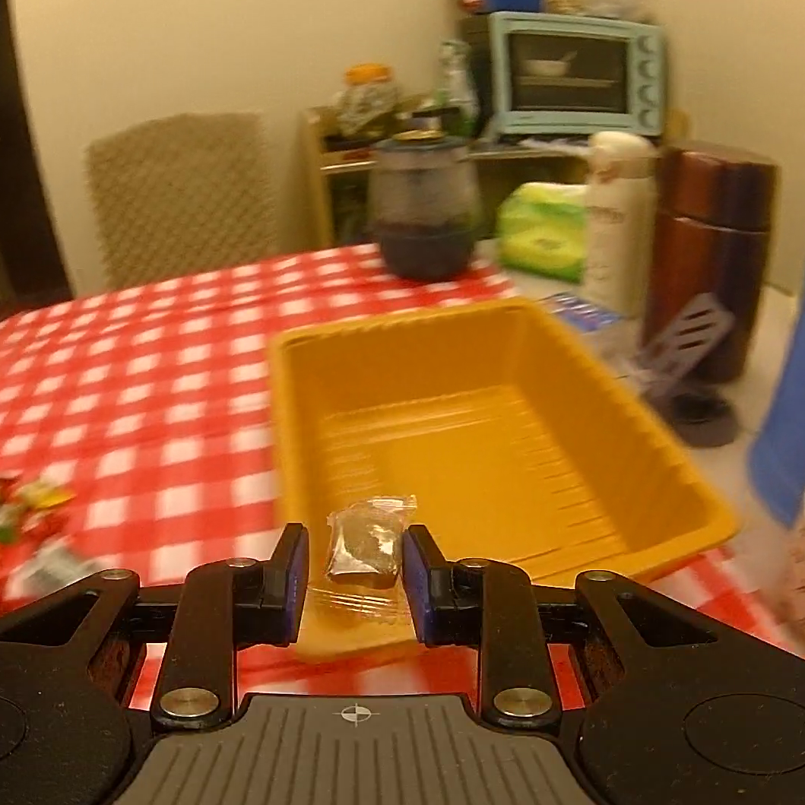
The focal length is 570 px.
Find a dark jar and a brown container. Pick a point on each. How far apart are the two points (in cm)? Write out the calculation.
Dark jar: pixel (421, 210), depth ≈ 59.8 cm
Brown container: pixel (711, 241), depth ≈ 37.5 cm
Gap in the image plane ≈ 22.5 cm
Depth gap = 59.8 - 37.5 = 22.3 cm
Total distance = sqrt(gap in the image plane^2 + depth gap^2) = sqrt(22.5^2 + 22.3^2) = 31.7 cm
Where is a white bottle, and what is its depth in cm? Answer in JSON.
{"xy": [619, 219], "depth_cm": 48.0}
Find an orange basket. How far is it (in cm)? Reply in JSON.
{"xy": [470, 423], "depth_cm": 41.6}
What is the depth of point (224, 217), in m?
1.250
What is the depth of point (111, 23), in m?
1.136
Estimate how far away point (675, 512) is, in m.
0.261
